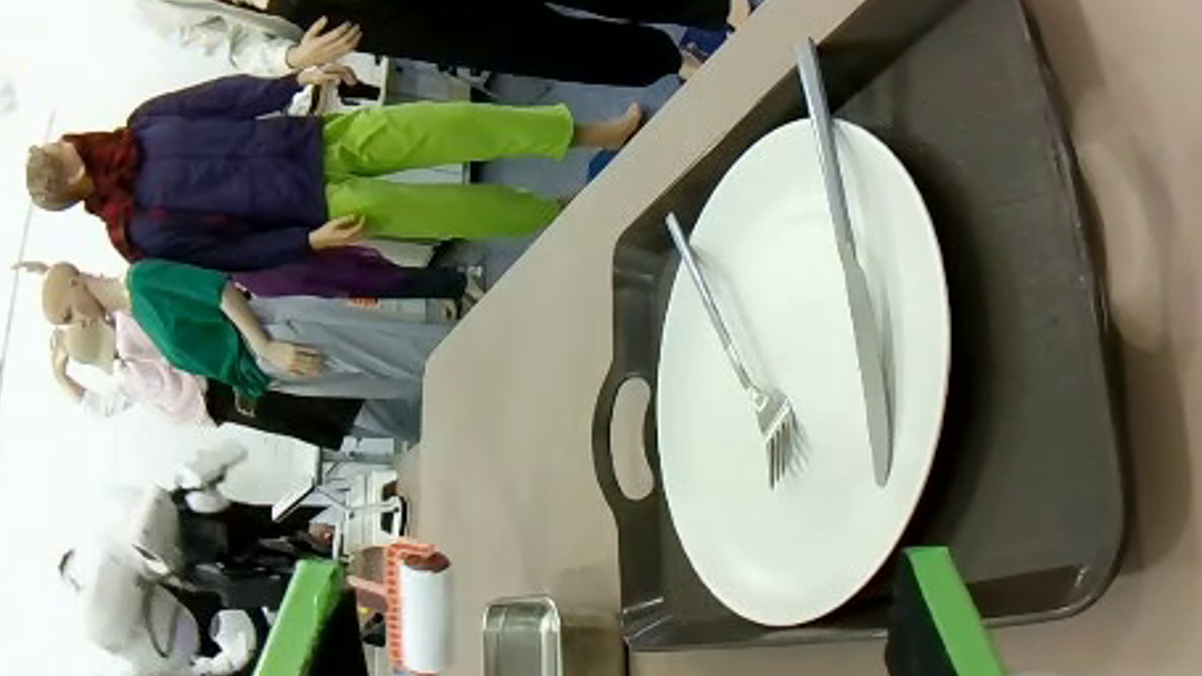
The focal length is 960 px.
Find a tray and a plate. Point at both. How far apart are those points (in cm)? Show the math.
Tray: pixel (936, 62), depth ~ 42.6 cm
Plate: pixel (788, 550), depth ~ 46.6 cm
Offset in the image plane ~ 24.6 cm
Depth offset = 46.6 - 42.6 = 4.0 cm
Total distance = sqrt(offset in the image plane**2 + depth offset**2) = sqrt(24.6**2 + 4.0**2) = 24.9 cm
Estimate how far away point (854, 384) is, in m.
0.440
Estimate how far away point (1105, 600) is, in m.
0.311
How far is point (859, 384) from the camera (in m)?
0.437
